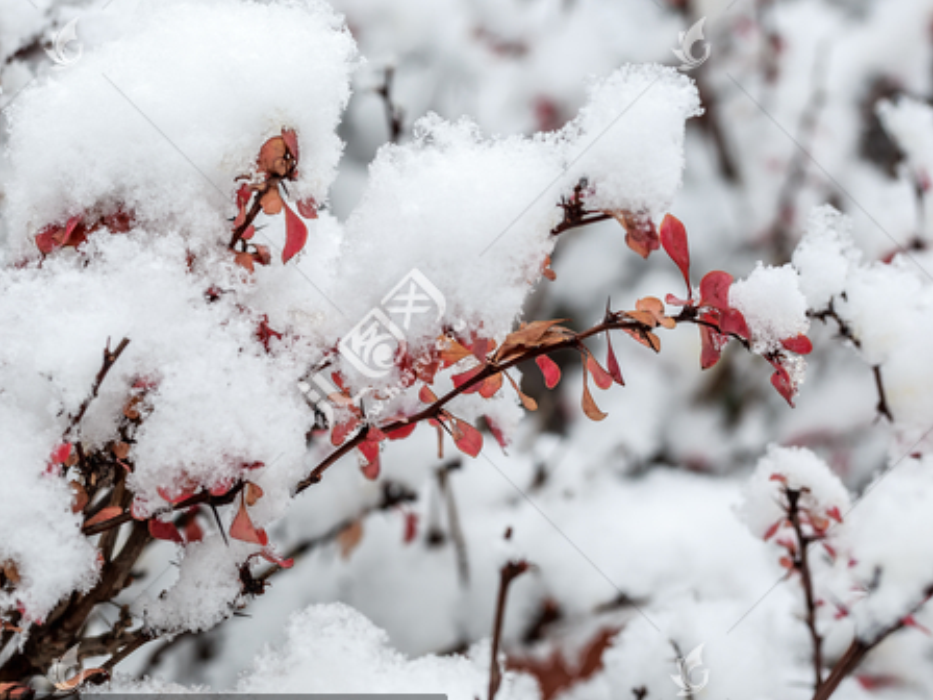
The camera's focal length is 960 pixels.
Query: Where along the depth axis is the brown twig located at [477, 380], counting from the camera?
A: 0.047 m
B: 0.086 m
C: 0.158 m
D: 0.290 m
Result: D
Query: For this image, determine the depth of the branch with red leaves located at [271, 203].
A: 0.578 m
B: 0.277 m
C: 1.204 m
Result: B
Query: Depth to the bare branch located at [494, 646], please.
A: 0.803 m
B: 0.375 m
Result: B
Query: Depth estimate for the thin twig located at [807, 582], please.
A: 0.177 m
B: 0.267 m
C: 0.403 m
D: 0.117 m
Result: C
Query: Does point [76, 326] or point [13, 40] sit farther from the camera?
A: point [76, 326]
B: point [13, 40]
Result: B
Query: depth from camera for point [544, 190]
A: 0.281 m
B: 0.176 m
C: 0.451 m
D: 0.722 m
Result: A
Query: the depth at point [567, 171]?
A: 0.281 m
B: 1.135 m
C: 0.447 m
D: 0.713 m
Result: A
